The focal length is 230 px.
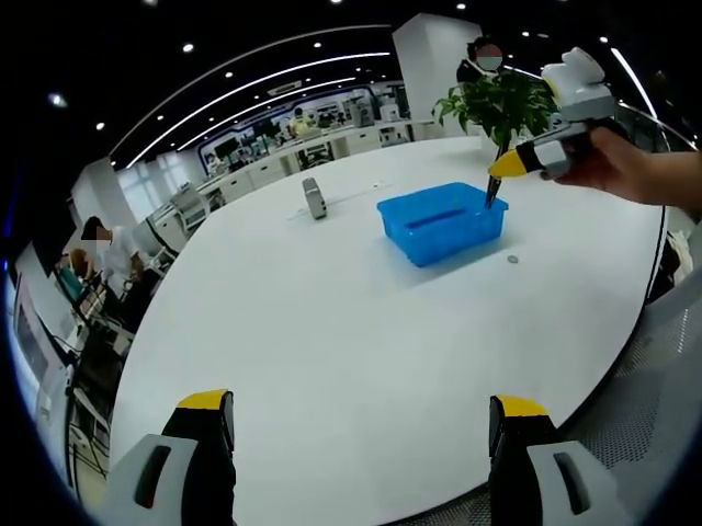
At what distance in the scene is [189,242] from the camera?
2.176 feet

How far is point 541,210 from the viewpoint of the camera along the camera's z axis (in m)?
0.333

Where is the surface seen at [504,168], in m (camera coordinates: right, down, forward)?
(0.148, -0.121, 0.187)

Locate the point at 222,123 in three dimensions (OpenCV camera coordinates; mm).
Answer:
(-3399, -3865, 3763)

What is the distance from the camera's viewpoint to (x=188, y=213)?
2.046 meters

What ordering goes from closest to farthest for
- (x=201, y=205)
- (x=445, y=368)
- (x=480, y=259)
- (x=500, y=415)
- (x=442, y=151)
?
(x=500, y=415), (x=445, y=368), (x=480, y=259), (x=442, y=151), (x=201, y=205)

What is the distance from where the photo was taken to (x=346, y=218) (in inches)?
17.44

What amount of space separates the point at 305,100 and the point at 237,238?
5524mm

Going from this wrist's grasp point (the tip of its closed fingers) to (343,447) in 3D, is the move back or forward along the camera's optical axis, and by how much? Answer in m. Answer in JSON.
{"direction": "forward", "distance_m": 0.036}

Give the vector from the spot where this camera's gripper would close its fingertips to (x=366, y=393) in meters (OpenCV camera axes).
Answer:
(0.000, 0.037, 0.069)

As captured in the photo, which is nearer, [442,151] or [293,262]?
[293,262]

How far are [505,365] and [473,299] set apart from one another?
0.085m

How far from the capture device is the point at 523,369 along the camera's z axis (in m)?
0.159

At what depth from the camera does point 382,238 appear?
1.178 ft

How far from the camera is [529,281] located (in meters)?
0.228

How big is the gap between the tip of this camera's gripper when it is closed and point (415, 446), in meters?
0.080

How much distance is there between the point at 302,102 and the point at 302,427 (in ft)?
19.614

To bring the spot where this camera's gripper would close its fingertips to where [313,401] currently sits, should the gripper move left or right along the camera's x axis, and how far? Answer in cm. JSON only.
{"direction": "left", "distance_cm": 4.9}

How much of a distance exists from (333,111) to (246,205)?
5199 mm

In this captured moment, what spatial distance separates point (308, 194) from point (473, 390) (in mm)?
428

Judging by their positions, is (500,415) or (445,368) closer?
(500,415)

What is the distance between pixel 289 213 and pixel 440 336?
1.596 feet

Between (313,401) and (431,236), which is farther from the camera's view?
(431,236)

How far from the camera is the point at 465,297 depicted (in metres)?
0.237

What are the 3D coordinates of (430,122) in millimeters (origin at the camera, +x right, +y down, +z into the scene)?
(889, -2138, 2415)

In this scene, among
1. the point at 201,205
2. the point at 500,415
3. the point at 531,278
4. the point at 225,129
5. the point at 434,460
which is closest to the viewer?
the point at 500,415

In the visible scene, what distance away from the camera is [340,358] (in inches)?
8.56
